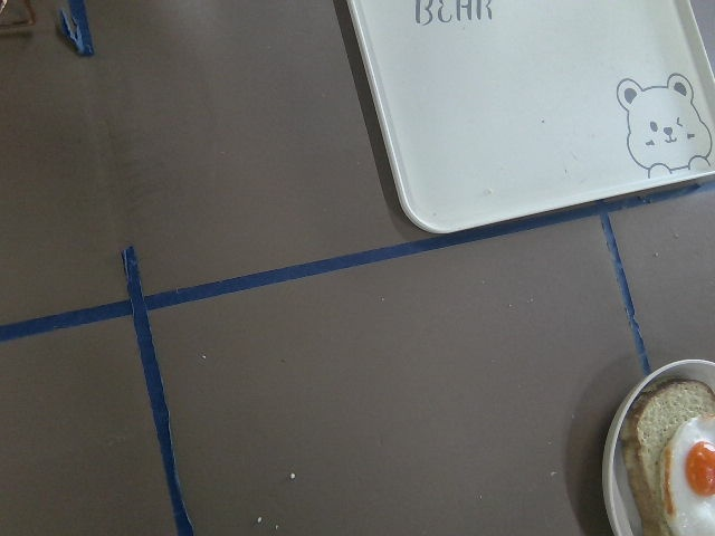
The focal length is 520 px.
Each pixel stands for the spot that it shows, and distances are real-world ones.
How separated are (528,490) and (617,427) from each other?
87 millimetres

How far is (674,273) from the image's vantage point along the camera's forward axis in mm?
494

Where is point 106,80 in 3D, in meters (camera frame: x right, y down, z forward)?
(-0.172, -0.131, 0.356)

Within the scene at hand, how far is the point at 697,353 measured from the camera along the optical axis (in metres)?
0.488

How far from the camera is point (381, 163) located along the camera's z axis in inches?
16.24

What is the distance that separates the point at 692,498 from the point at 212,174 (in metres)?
0.452

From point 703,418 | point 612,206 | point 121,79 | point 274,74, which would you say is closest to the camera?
point 121,79

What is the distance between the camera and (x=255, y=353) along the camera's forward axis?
0.362 m

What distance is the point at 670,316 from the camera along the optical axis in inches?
19.09

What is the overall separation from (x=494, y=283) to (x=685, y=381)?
188 millimetres

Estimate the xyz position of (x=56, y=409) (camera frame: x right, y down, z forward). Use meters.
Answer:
(-0.186, 0.085, 0.320)

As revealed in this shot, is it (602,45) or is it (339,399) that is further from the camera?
(602,45)

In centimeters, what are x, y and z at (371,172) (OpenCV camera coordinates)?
(1.1, -7.8, 40.9)

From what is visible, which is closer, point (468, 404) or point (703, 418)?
point (468, 404)

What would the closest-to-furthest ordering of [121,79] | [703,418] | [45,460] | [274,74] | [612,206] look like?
[45,460], [121,79], [274,74], [703,418], [612,206]

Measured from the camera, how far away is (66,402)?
32.2 centimetres

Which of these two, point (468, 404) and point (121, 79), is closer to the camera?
point (121, 79)

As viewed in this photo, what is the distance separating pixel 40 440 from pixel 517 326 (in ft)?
1.150

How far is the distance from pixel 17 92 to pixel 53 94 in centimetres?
2.1

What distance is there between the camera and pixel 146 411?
1.101 feet

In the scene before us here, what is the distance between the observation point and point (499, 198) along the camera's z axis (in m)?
0.441

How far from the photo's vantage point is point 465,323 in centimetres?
41.7

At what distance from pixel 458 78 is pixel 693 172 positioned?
0.877 feet
